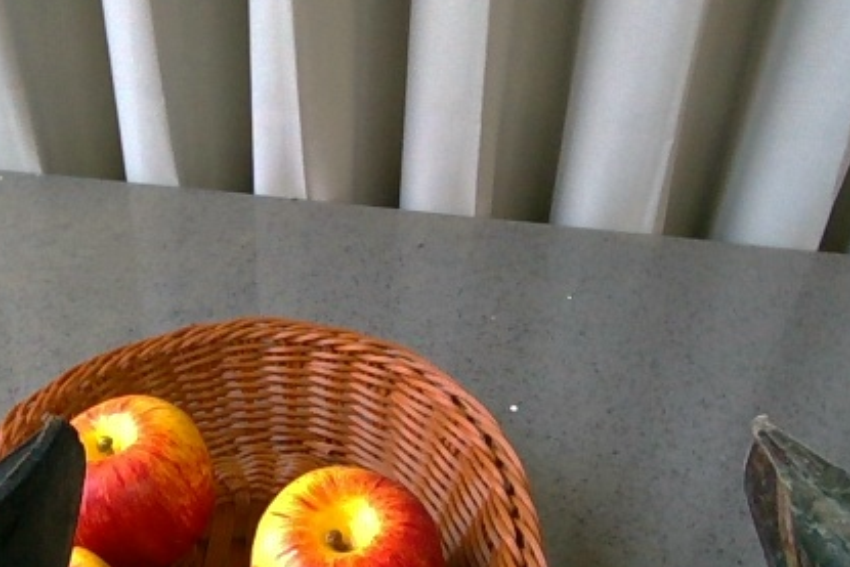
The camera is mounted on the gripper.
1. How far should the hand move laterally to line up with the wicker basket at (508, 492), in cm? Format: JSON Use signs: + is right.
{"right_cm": 6.1}
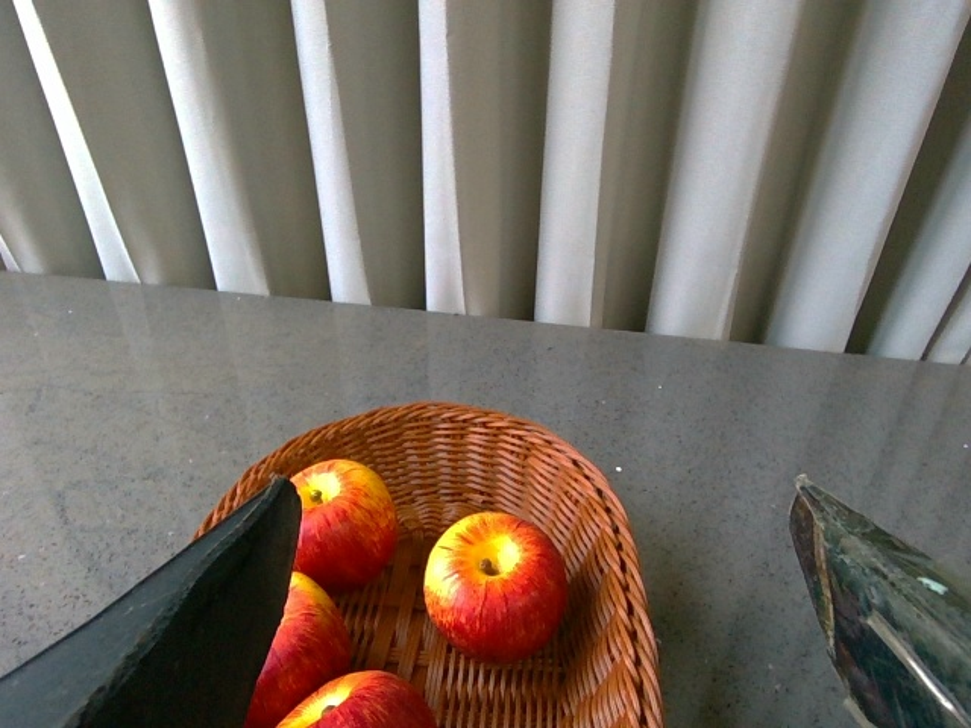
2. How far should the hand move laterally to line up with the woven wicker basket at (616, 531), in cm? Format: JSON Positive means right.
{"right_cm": 6.2}
